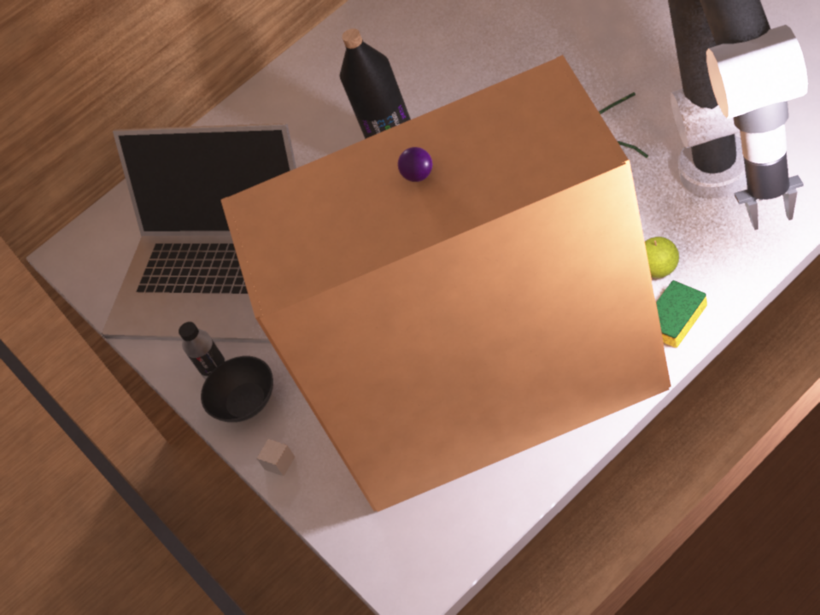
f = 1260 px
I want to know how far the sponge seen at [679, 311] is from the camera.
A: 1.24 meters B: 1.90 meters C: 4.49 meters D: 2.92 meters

B: 1.90 meters

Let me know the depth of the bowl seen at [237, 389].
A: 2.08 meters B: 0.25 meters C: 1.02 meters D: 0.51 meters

A: 2.08 meters

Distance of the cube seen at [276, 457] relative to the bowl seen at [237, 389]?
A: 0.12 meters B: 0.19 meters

B: 0.19 meters

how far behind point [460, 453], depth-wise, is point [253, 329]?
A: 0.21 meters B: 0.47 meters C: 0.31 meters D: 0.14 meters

C: 0.31 meters

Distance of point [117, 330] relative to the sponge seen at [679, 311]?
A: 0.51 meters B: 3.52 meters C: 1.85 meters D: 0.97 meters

D: 0.97 meters

